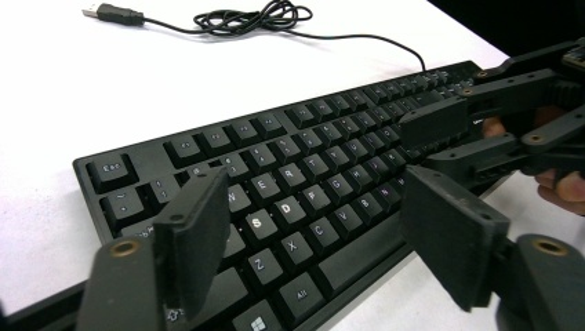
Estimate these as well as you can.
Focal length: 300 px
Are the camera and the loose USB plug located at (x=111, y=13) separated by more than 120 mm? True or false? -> True.
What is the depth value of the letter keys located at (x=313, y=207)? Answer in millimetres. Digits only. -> 168
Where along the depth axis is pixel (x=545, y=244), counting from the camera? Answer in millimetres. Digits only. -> 62
